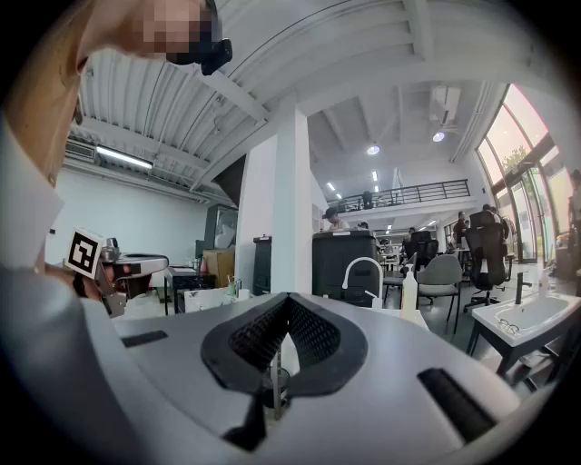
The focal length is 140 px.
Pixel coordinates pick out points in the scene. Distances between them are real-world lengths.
The vector from point <268, 325> to point <397, 177> has a length of 6.20 meters.
Between point <417, 225> and point <268, 325>, the object deeper in the scene is point <417, 225>.
Point <397, 177> lies at roughly 4.32 meters from the camera.
